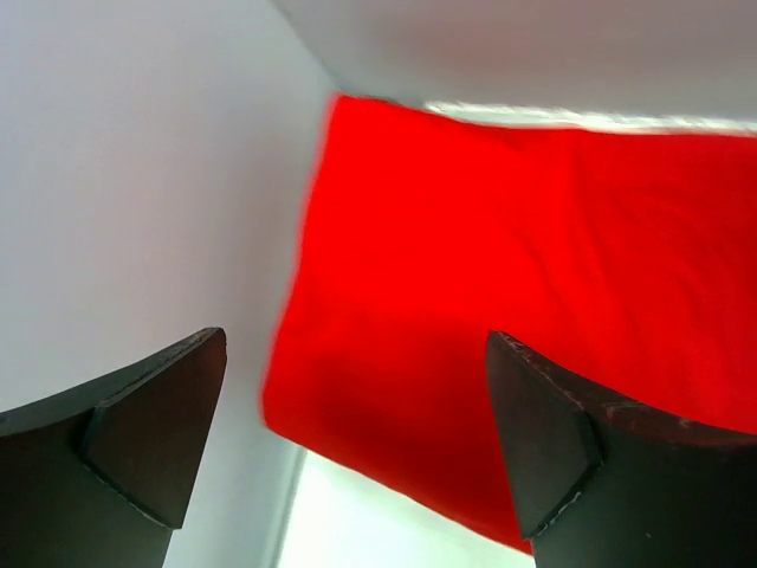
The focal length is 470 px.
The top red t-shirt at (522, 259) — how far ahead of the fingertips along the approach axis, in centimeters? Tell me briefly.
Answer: 9.6 cm more.
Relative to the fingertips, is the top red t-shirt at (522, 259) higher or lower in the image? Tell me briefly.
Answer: The top red t-shirt at (522, 259) is higher in the image.
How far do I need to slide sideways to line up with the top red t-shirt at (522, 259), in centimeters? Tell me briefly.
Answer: Best guess: 9.0 cm right.
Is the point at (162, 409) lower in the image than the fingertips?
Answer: Yes.
